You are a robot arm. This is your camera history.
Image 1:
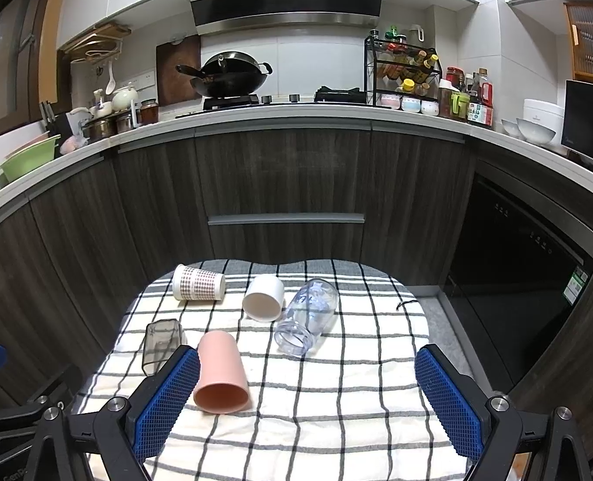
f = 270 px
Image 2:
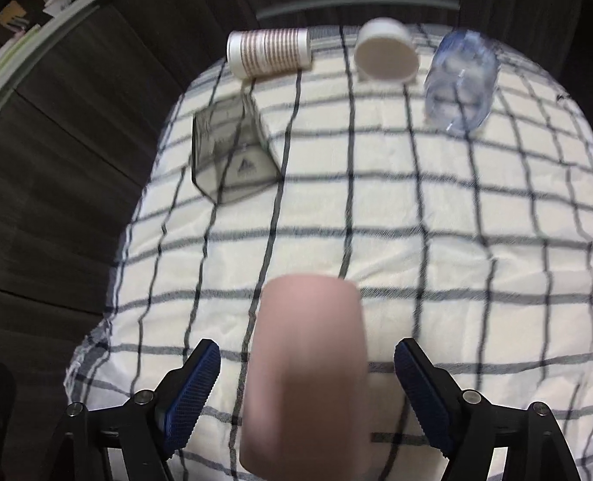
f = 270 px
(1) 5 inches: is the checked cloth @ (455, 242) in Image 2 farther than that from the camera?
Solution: yes
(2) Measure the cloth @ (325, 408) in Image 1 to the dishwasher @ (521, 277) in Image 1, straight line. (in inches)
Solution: About 25.9 inches, straight-line.
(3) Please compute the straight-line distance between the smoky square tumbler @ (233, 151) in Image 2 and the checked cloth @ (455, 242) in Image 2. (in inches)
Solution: That's roughly 7.3 inches.
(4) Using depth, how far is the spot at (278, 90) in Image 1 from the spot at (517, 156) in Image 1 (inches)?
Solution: About 44.8 inches apart.
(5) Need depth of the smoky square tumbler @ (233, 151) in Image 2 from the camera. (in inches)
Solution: 8.0 inches.
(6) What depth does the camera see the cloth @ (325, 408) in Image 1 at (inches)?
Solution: Looks like 12.1 inches.
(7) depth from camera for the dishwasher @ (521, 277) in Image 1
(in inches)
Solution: Somewhere near 21.8 inches.
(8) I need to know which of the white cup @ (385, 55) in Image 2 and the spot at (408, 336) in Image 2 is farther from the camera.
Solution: The farther one is the white cup @ (385, 55) in Image 2.
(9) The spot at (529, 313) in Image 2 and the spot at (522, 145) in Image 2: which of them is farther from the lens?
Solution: The spot at (522, 145) in Image 2 is the farther one.
